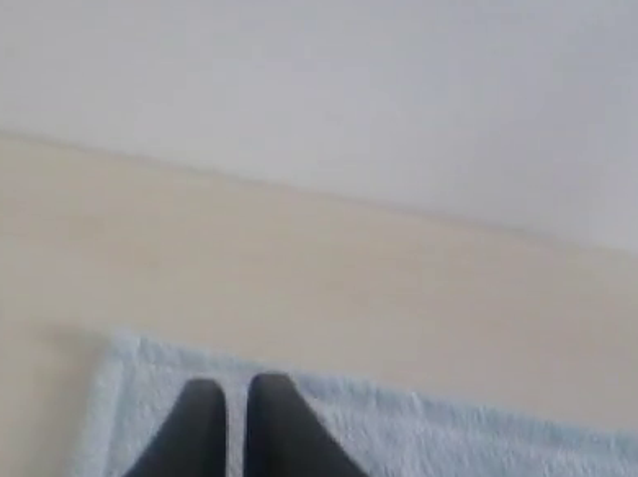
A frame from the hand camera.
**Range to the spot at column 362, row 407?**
approximately 43.9 centimeters

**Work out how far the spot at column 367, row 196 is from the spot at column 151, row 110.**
approximately 15.4 centimeters

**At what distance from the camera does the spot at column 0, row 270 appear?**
approximately 45.3 centimeters

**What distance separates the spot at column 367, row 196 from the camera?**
approximately 54.7 centimeters

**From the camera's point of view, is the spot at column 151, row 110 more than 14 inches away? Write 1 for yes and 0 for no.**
1

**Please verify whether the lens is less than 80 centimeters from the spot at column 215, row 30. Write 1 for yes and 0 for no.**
1

